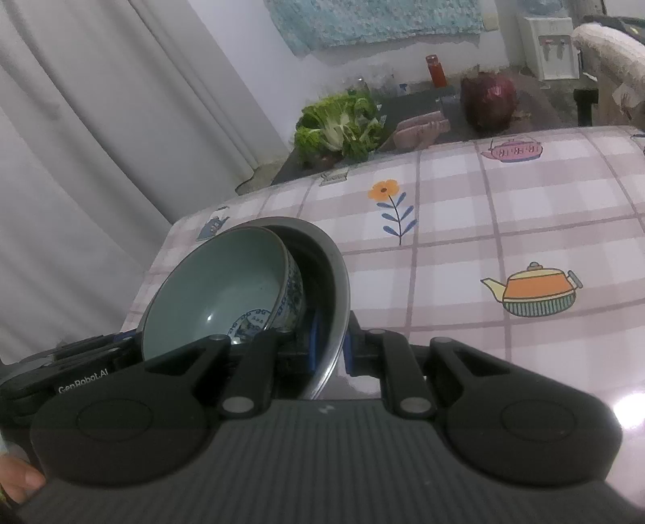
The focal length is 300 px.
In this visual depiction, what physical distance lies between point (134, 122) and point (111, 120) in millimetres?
124

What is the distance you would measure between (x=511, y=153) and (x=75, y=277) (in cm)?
140.9

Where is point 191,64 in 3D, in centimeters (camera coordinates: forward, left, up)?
(131.6, 74.6, 99.3)

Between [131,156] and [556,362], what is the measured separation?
1.509 m

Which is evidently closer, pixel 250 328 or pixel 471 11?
pixel 250 328

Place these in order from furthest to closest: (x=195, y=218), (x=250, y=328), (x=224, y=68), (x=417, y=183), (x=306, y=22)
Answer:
(x=306, y=22) > (x=224, y=68) > (x=195, y=218) > (x=417, y=183) > (x=250, y=328)

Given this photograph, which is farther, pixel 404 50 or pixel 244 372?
pixel 404 50

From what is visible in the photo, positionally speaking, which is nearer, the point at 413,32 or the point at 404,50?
the point at 413,32

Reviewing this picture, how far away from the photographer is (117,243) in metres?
1.086

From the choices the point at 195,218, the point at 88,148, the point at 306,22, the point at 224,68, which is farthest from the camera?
the point at 306,22

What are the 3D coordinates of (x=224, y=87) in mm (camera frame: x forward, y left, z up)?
(1426, 562, 866)

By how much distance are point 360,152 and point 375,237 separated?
9.50 inches

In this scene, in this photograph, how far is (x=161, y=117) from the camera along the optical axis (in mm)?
1259

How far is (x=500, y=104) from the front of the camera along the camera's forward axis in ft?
1.142

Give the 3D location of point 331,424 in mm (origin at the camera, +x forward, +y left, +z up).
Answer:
(51, -1, -35)

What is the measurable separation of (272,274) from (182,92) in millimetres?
1611

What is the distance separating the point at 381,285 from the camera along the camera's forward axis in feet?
0.832

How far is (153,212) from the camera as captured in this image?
1.217 metres

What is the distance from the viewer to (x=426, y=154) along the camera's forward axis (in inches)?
13.58

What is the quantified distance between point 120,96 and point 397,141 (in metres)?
1.323

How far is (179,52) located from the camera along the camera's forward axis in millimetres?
1252

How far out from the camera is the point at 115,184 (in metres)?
1.046

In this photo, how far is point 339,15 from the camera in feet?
4.689
